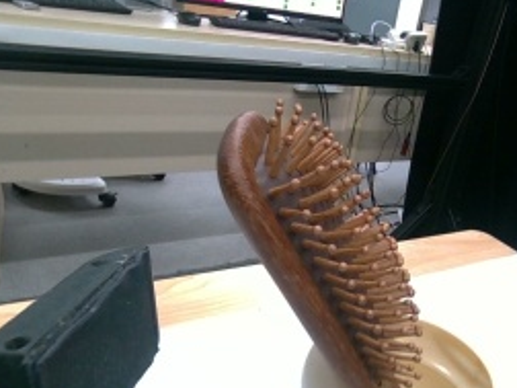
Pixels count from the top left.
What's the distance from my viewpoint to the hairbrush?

145 mm

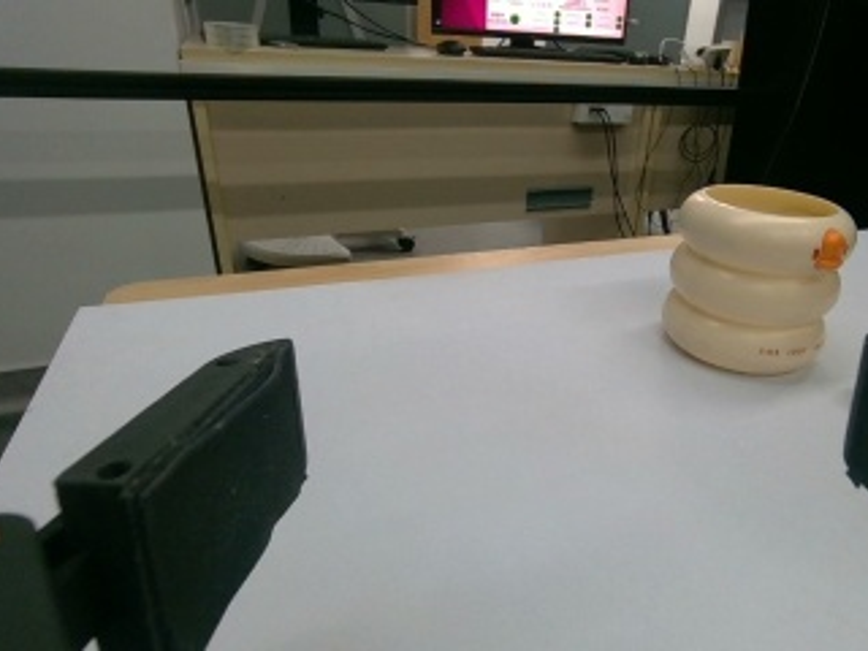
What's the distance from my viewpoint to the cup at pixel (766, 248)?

324 mm

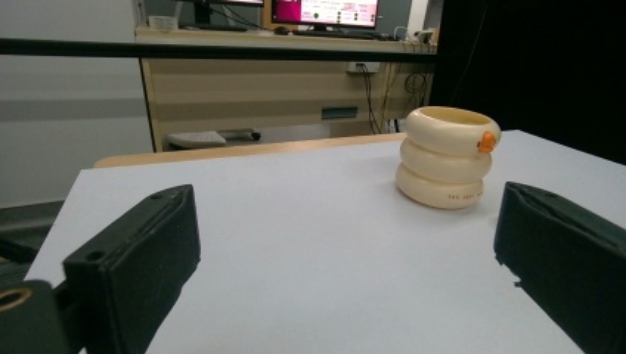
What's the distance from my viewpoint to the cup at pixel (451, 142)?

329 mm

